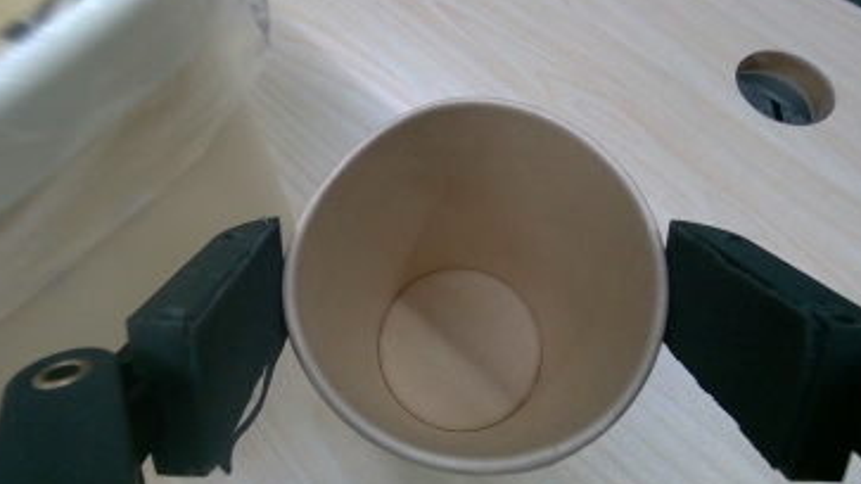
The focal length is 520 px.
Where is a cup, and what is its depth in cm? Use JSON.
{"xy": [477, 278], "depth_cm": 17.6}
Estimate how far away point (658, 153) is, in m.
0.248
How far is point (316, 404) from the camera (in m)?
0.196
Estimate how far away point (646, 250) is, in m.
0.092
